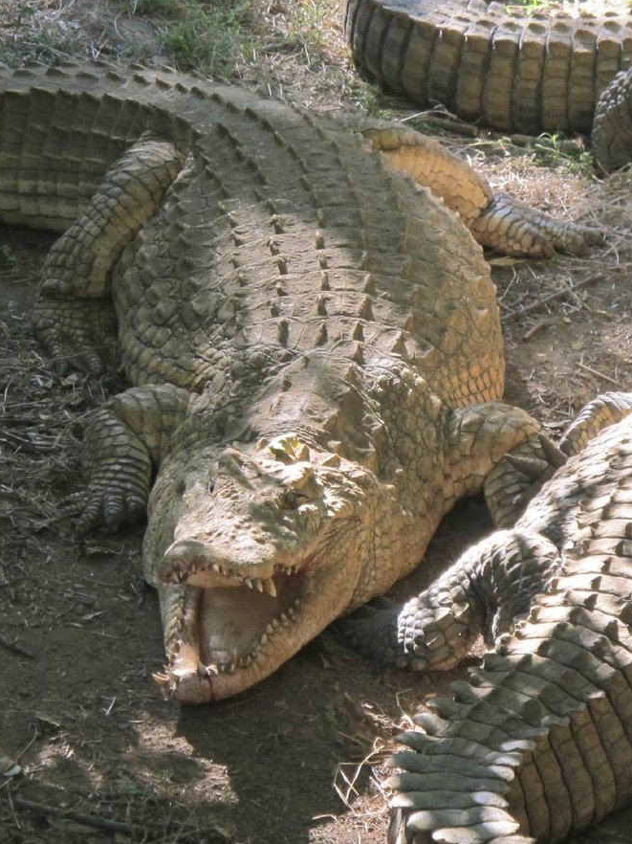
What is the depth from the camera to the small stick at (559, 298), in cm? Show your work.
Edge pixels: (501, 321), (603, 275)
True size across the line of sight ~ 43.0 cm
Size in pixels = sqrt((603 - 501)**2 + (321 - 275)**2) = 112 px
Focal length ~ 1370 px
Distance = focal length * true size / size in pixels = 1370 * 43.0 / 112 = 526.0 cm
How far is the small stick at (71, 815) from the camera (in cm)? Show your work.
Edge pixels: (12, 804), (146, 834)
True size across the line of sight ~ 31.0 cm
Size in pixels = sqrt((146 - 12)**2 + (834 - 804)**2) = 137 px
Distance = focal length * true size / size in pixels = 1370 * 31.0 / 137 = 310.0 cm
